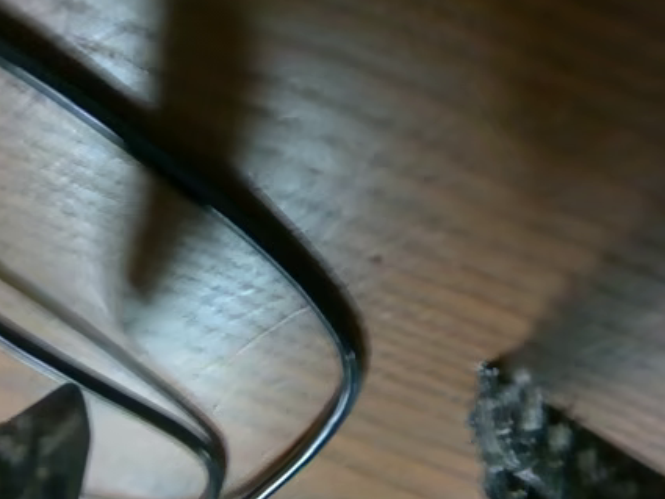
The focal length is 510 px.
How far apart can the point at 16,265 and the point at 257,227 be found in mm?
50

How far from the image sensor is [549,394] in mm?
102

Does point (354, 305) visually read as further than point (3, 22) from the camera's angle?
Yes

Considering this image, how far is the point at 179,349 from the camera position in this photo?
0.339 feet

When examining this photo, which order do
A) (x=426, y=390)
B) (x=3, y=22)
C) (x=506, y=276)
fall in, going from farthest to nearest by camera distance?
(x=426, y=390) → (x=506, y=276) → (x=3, y=22)

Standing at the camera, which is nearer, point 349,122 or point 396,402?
point 349,122

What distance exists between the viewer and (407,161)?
0.071 meters

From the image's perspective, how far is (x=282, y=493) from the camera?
142 millimetres

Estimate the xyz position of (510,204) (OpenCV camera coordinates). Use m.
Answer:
(0.025, -0.006, 0.075)

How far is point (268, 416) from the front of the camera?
116mm

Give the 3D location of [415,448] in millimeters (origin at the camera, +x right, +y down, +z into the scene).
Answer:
(18, 45, 119)

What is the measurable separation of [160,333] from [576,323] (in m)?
0.076

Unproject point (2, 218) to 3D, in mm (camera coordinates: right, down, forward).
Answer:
(-59, -6, 84)

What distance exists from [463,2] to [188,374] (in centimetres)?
8.8

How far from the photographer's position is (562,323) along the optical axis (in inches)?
3.50

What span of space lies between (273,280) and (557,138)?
0.156 ft

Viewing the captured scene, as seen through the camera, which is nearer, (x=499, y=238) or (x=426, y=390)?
(x=499, y=238)

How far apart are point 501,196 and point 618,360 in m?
0.042

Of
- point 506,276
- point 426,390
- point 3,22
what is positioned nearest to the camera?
point 3,22

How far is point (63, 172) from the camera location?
3.00 inches

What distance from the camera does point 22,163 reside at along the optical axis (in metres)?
0.076

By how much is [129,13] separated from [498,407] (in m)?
0.083

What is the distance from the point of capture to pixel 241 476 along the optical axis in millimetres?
138
